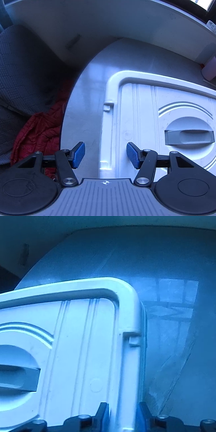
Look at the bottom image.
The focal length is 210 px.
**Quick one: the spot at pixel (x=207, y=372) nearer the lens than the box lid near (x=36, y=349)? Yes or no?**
No.

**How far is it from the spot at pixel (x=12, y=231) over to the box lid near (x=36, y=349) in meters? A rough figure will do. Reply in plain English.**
Approximately 0.56 metres.

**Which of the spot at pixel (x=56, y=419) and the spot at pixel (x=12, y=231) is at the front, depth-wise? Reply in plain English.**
It's the spot at pixel (x=56, y=419).

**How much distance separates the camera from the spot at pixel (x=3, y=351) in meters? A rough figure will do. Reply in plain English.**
0.21 metres from the camera.

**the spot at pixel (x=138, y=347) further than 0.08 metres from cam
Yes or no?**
Yes.

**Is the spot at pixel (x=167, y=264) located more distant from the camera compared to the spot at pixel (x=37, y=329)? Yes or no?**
Yes.

